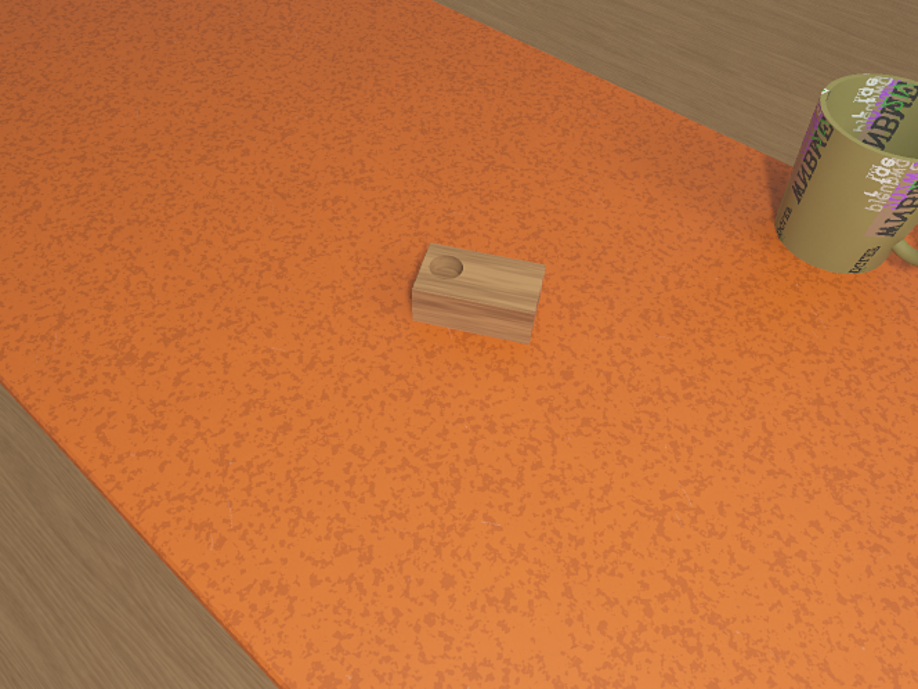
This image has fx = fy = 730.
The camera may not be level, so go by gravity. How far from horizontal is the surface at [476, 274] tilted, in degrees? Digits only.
0
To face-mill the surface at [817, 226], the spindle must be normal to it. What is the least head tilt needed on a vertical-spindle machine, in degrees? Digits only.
85
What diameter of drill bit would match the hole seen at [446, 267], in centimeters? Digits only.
2
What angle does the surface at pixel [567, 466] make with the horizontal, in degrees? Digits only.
0
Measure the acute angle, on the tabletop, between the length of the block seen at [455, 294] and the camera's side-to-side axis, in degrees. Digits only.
14
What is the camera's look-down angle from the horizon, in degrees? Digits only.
51
